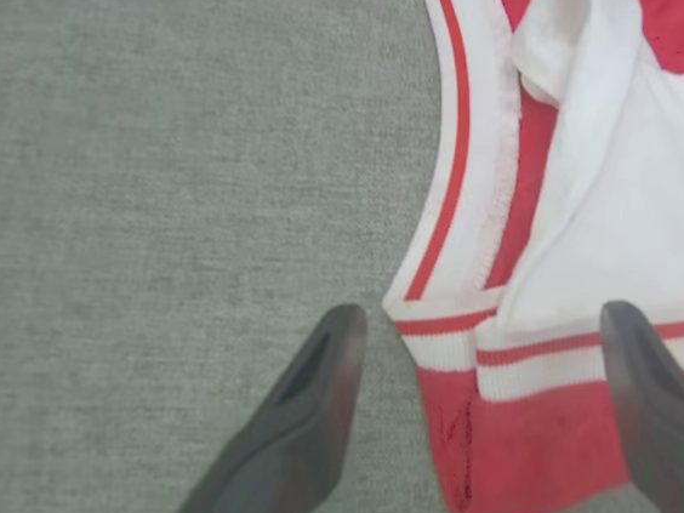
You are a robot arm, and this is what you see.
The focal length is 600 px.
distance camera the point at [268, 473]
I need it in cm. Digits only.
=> 7.9
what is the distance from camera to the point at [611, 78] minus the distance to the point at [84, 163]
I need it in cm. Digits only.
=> -3.0
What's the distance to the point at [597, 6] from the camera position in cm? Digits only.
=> 14.7
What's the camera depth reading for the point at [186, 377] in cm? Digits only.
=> 14.9
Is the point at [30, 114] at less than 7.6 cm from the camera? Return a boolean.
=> False
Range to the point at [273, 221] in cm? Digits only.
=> 16.2
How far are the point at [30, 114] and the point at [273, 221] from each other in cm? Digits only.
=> 6.8
